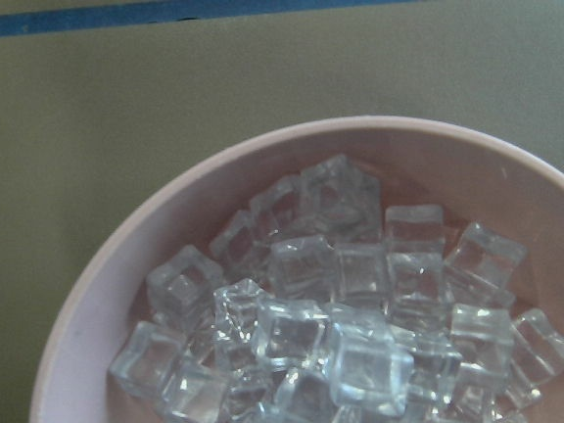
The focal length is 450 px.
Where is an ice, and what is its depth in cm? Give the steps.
Pixel: (145, 364)
Edge pixels: (128, 392), (167, 328)
Span in pixels = √((167 - 128)² + (392 - 328)²) = 75 px
True span ≈ 2.8 cm
Distance from the camera = focal length × true span / span in pixels = 450 × 2.8 / 75 = 16.8 cm
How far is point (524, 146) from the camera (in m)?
0.231
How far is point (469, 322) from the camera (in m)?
0.171
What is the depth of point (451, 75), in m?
0.227
